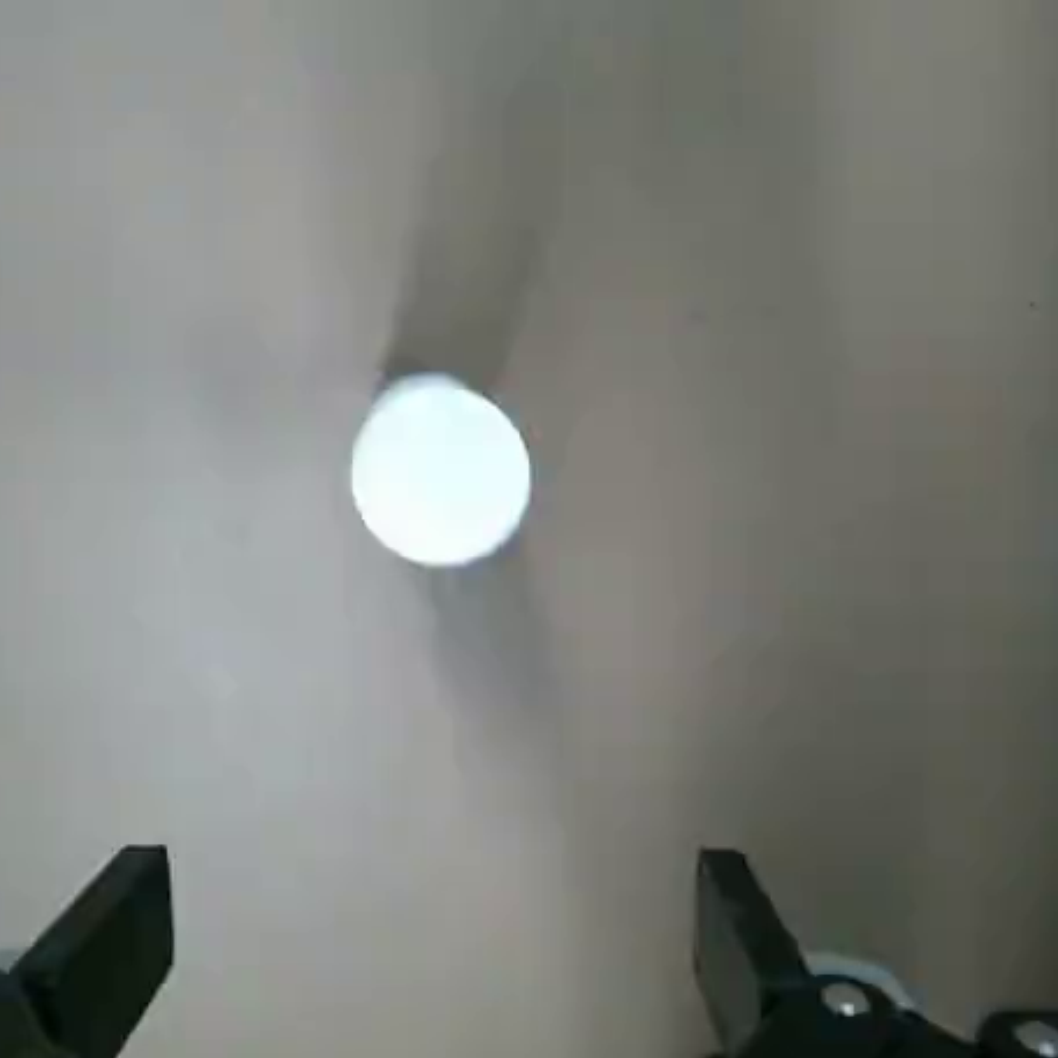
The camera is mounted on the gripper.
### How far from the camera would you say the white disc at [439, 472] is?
Approx. 11.9 inches

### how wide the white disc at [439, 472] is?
Approx. 2.5 inches

